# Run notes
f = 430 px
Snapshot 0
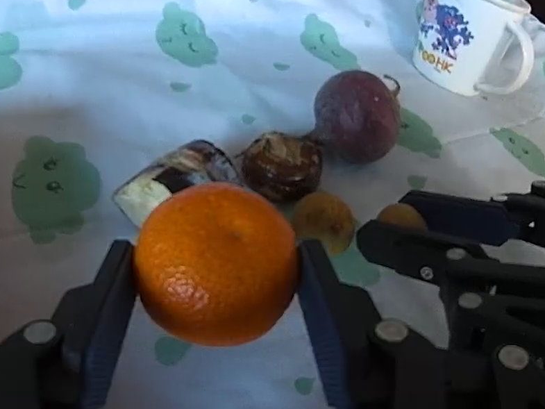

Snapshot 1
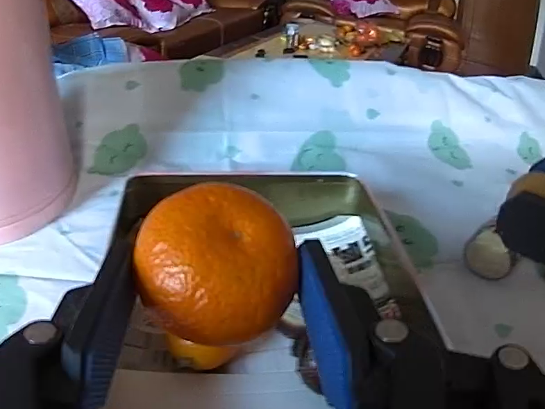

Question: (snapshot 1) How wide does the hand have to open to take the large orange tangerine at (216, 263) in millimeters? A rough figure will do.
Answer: 43 mm.

